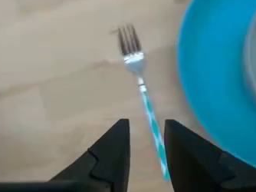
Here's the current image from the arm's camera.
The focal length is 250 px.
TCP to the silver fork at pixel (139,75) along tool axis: 0.18 meters.
